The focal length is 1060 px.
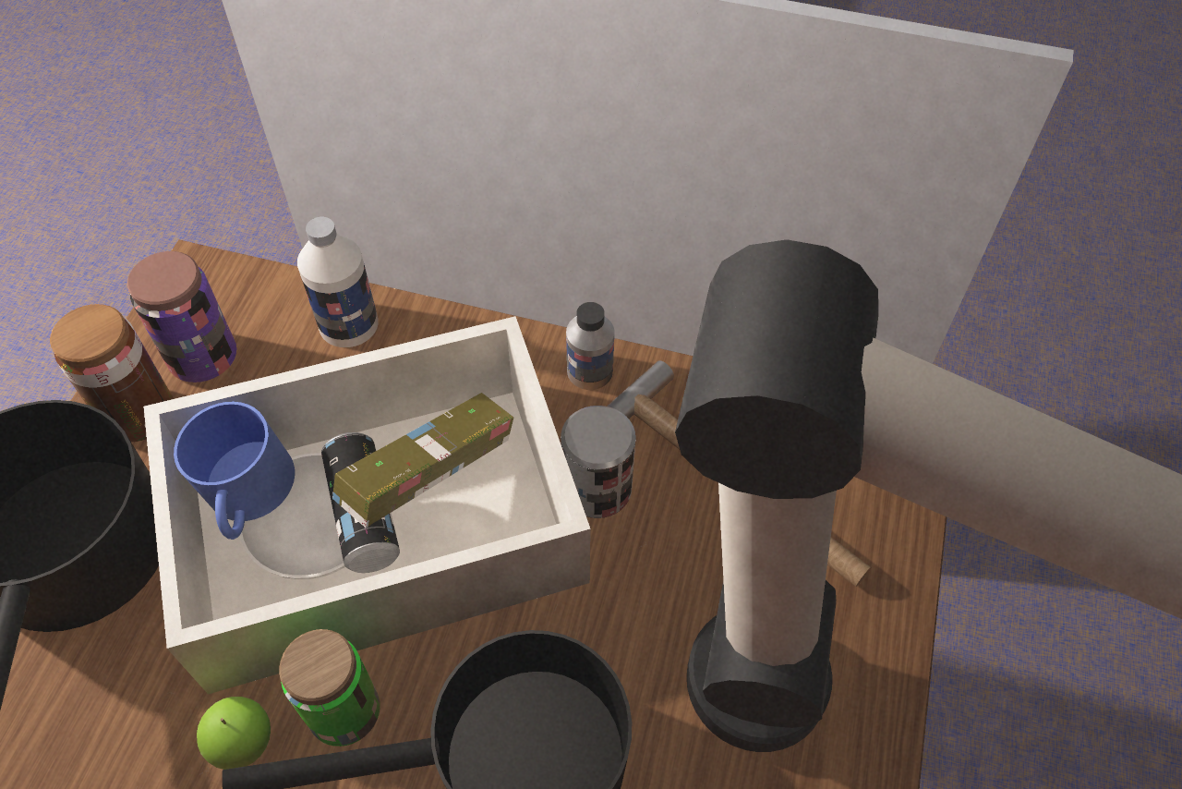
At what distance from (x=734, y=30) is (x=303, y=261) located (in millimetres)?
532

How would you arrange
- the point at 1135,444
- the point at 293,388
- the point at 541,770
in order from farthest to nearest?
the point at 1135,444 > the point at 293,388 > the point at 541,770

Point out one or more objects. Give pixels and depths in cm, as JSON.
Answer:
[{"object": "jar", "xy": [108, 365], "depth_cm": 105.2}, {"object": "box", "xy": [421, 459], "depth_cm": 102.3}]

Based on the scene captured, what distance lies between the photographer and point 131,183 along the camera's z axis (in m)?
2.632

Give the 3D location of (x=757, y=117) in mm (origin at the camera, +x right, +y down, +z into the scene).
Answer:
(195, -324, 1240)

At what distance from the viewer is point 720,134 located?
50.19 inches

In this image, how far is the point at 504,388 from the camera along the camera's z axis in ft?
3.889

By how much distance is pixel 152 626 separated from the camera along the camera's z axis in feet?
3.415

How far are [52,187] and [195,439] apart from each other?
6.327 feet

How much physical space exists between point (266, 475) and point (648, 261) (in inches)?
26.62

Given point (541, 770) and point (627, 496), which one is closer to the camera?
point (541, 770)

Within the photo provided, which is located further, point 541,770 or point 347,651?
point 541,770

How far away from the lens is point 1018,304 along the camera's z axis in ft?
7.976

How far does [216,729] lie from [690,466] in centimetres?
53.4

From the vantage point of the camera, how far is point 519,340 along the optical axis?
1.092 meters

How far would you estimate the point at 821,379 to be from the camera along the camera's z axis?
550 millimetres

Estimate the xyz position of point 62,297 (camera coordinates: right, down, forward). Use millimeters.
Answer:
(-1214, -224, 2427)

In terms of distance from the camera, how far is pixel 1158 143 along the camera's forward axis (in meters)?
2.734
